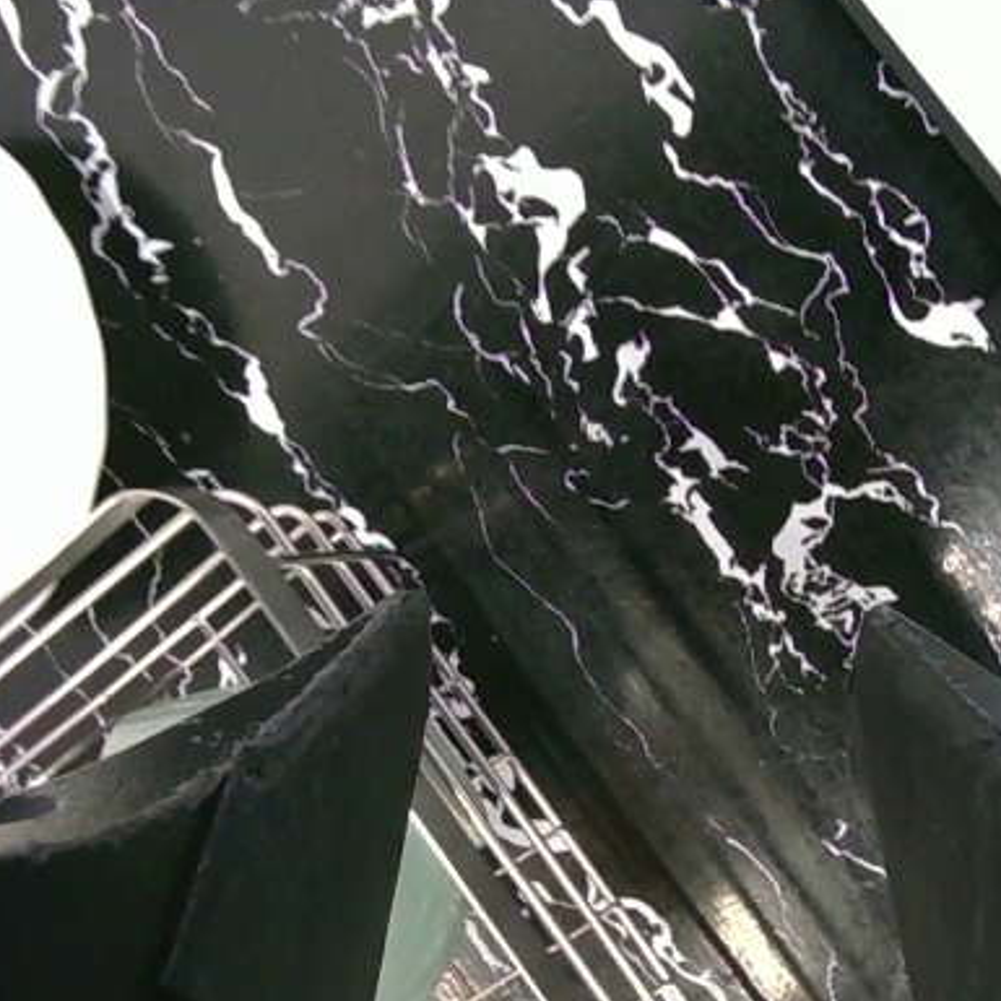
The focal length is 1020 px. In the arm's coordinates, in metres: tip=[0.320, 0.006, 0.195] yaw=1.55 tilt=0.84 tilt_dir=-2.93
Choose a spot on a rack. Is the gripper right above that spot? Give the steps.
Rack: at (185, 591)
Going straight down, the gripper lands at: (784, 523)
Offset right in the image ≈ -0.220 m
Offset up in the image ≈ -0.028 m
Image right, in the arm's axes = (cos(yaw), sin(yaw)) = (cos(1.55), sin(1.55)) = (0.021, 1.000)
Image up, in the arm's axes = (-sin(yaw), cos(yaw)) = (-1.000, 0.021)
Move = offset right · image right + offset up · image up = -0.220 · (0.021, 1.000) + (-0.028) · (-1.000, 0.021) = (0.023, -0.221) m
Goal = tip + move = (0.320, 0.006) + (0.023, -0.221) = (0.343, -0.215) m
Length of the move = √(0.023² + (-0.221)²) = 0.222 m
Lined up (within 0.02 m)? 0.222 ≥ 0.02, so no
